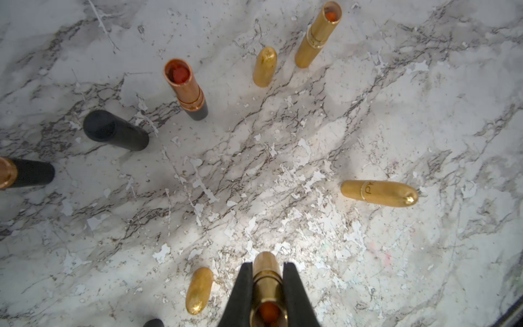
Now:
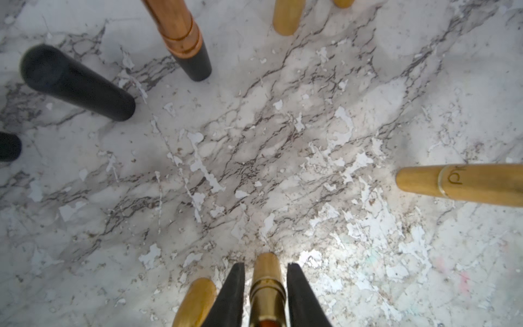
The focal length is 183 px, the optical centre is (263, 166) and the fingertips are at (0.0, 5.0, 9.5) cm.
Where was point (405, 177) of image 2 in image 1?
[345, 187]
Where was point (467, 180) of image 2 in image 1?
[373, 191]
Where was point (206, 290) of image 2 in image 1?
[206, 277]
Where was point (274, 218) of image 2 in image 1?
[256, 220]
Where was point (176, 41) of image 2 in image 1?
[188, 104]
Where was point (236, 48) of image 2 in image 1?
[226, 96]
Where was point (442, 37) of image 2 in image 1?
[370, 89]
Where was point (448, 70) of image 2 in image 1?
[374, 112]
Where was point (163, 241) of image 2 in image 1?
[171, 241]
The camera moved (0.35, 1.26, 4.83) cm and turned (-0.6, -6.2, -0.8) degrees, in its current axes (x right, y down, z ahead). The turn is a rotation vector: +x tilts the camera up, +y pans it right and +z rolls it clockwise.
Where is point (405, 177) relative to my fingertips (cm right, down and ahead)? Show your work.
Same point in image 1: (345, 187)
Lens distortion: small
With the camera's turn undone = (345, 187) rotated by (0.6, 6.2, 0.8) degrees = (370, 188)
Parallax in x = 370 - 405 = -35 px
Pixels from centre = 370 - 263 = 107 px
Depth = (focal length * move right - pixels from centre * move ahead) / parallax = (183 * 0.35 - 107 * 4.83) / (-35) = (64.05 - 516.81) / (-35) = -452.76 / (-35) = 12.9 cm
Right of the camera = (x - centre x) * depth / focal length = (405 - 263) * 12.9 / 183 = 10.0 cm
Down from the camera = (y - centre y) * depth / focal length = (177 - 166) * 12.9 / 183 = 0.8 cm
From the fingertips = (right, down, depth) - fingertips = (10.0, 0.8, 12.9) - (0.0, 5.0, 9.5) = (10.0, -4.2, 3.4) cm
Is that point where the fingertips would close? no
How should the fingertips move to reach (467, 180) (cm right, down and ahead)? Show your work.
Same point in image 1: (373, 191)
Lens distortion: small
With the camera's turn undone = (373, 191) rotated by (0.6, 6.2, 0.8) degrees = (401, 193)
Parallax in x = 401 - 467 = -66 px
Pixels from centre = 401 - 263 = 138 px
Depth = (focal length * move right - pixels from centre * move ahead) / parallax = (183 * 0.35 - 138 * 4.83) / (-66) = (64.05 - 666.54) / (-66) = -602.49 / (-66) = 9.1 cm
Right of the camera = (x - centre x) * depth / focal length = (467 - 263) * 9.1 / 183 = 10.1 cm
Down from the camera = (y - centre y) * depth / focal length = (180 - 166) * 9.1 / 183 = 0.7 cm
From the fingertips = (right, down, depth) - fingertips = (10.1, 0.7, 9.1) - (0.0, 5.0, 9.5) = (10.1, -4.3, -0.4) cm
Is that point where the fingertips would close? no
